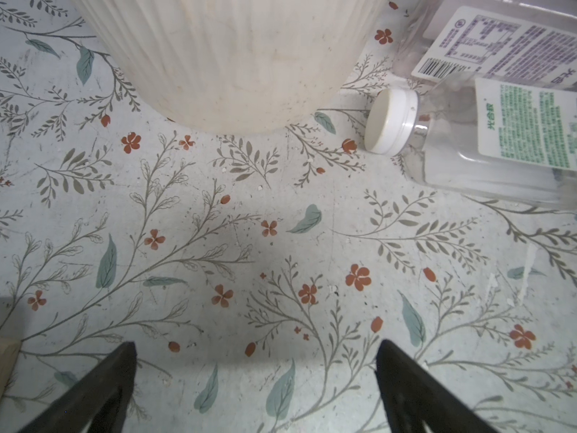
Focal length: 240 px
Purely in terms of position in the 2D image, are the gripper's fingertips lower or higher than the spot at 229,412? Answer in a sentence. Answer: In the 2D image, the gripper's fingertips appear higher than the spot at 229,412.
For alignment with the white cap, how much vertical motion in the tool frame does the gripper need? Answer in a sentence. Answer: For the arm to point straight at the white cap, its up/down shift in the gripper's own frame is 8 centimetres up.
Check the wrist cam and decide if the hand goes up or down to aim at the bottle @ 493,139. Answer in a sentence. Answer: In the camera picture, the jaws need to travel toward the bottle @ 493,139 by going up.
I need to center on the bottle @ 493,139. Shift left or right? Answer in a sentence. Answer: To reach the bottle @ 493,139, the hand has to go right.
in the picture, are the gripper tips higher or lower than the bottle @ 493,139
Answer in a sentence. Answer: In the picture, the gripper tips appear lower than the bottle @ 493,139.
